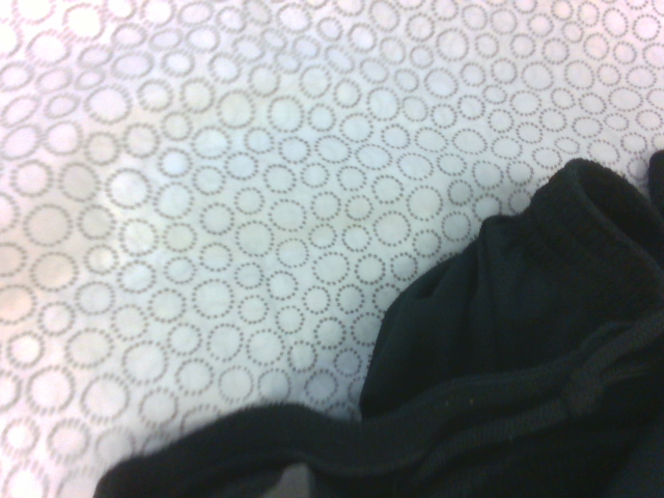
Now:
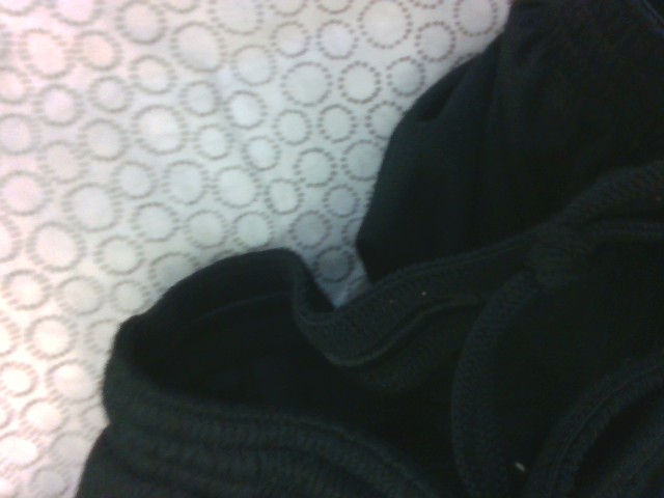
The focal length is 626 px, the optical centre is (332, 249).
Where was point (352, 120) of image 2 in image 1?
[361, 297]
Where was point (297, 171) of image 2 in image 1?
[315, 335]
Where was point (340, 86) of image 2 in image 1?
[355, 271]
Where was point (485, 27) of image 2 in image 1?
[462, 235]
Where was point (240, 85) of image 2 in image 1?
[280, 267]
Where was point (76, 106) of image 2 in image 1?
[147, 276]
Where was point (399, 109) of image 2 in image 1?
[398, 290]
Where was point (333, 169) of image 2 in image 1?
[343, 335]
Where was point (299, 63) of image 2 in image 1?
[327, 253]
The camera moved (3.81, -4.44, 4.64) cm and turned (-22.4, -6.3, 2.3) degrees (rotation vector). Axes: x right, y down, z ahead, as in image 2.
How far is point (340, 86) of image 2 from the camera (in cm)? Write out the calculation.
Match in image 1: (355, 271)
Lens distortion: small
Without the rotation = (355, 271) rotated by (22.4, 6.3, -2.3) degrees = (425, 12)
Disparity in x = 425 - 340 = 85 px
Pixels from centre = 425 - 332 = 93 px
Depth = (focal length × move right - pixels from centre × move ahead) / disparity = (626 × 3.81 - 93 × 4.64) / 85 = (2385.06 - 431.52) / 85 = 1953.54 / 85 = 23.0 cm
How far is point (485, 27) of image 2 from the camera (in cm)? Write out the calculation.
Match in image 1: (462, 235)
Lens distortion: small
Without the rotation = (462, 235) rotated by (22.4, 6.3, -2.3) degrees = (547, -38)
Disparity in y = -38 - 27 = -65 px
Pixels from centre = -38 - 249 = -287 px
Depth = (focal length × move down - pixels from centre × move ahead) / disparity = (626 × (-4.44) - (-287) × 4.64) / (-65) = (-2779.44 - (-1331.68)) / (-65) = -1447.76 / (-65) = 22.3 cm
